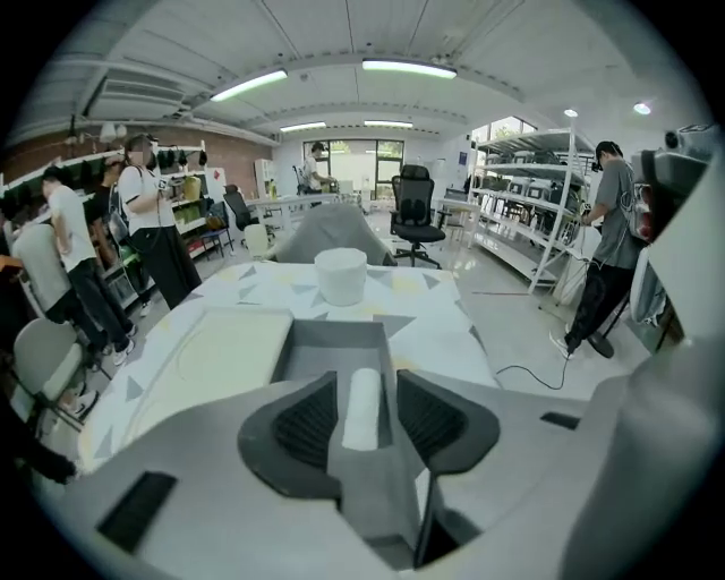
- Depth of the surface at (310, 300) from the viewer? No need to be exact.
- 0.4 m.
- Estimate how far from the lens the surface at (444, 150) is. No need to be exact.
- 4.5 m.
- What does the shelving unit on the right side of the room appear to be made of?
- It appears to be made of white-painted metal.
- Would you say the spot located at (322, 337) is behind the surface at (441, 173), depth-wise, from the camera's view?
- No.
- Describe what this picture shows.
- A fisheye view from a gripper shows a white cylindrical object between its dark jaws above a table with a patterned cover, with several people, chairs and shelves in the bright room beyond.
